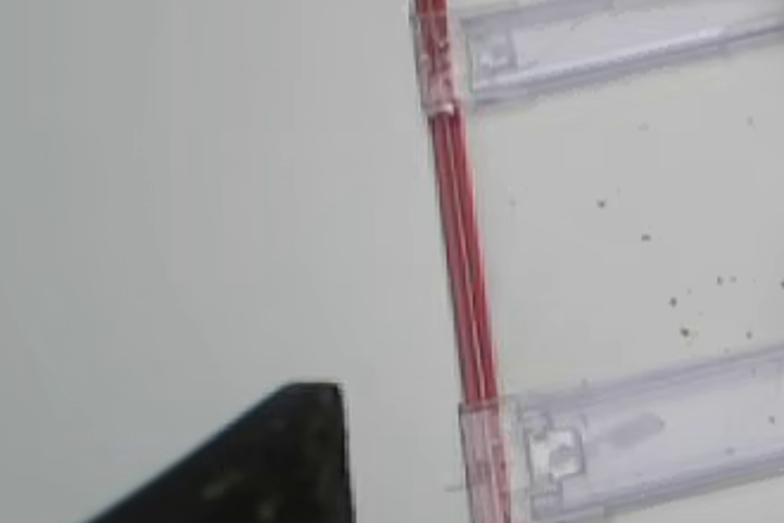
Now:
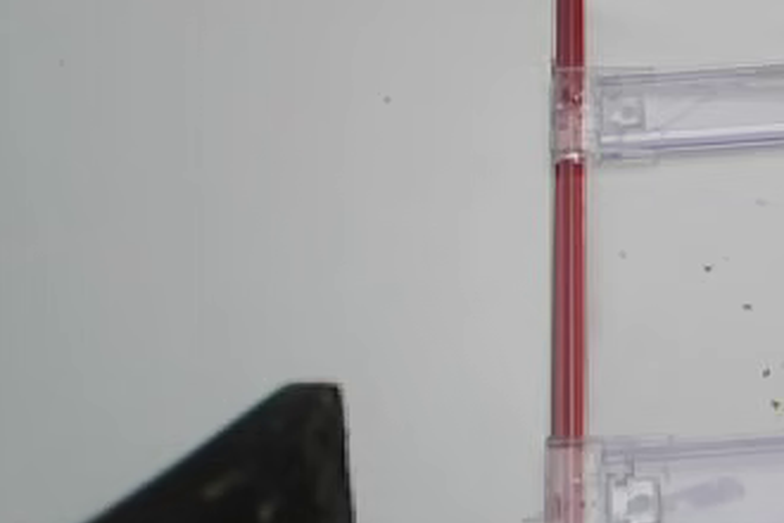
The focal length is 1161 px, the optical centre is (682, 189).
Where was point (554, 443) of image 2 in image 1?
[468, 408]
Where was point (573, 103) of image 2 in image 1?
[439, 50]
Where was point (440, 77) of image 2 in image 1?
[295, 43]
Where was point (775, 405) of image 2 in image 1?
[684, 332]
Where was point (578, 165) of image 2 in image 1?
[453, 116]
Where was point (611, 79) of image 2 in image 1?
[475, 19]
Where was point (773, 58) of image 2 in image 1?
out of view
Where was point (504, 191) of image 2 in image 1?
[380, 155]
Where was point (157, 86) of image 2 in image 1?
out of view
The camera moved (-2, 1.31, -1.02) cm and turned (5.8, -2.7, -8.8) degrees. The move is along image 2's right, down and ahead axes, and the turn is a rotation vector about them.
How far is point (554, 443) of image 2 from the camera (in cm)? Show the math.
Match in image 1: (468, 408)
Lens distortion: small
Without the rotation = (468, 408) rotated by (-5.8, 2.7, 8.8) degrees = (479, 498)
Disparity in x = 479 - 554 = -75 px
Pixels from centre = 479 - 682 = -203 px
Depth = (focal length * move right - pixels from centre * move ahead) / disparity = (1161 * (-2) - (-203) * (-1.02)) / (-75) = (-2322 - 207.06) / (-75) = -2529.06 / (-75) = 33.7 cm
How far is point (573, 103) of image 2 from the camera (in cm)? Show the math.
Match in image 1: (439, 50)
Lens distortion: small
Without the rotation = (439, 50) rotated by (-5.8, 2.7, 8.8) degrees = (512, 138)
Disparity in x = 512 - 573 = -61 px
Pixels from centre = 512 - 682 = -170 px
Depth = (focal length * move right - pixels from centre * move ahead) / disparity = (1161 * (-2) - (-170) * (-1.02)) / (-61) = (-2322 - 173.4) / (-61) = -2495.4 / (-61) = 40.9 cm
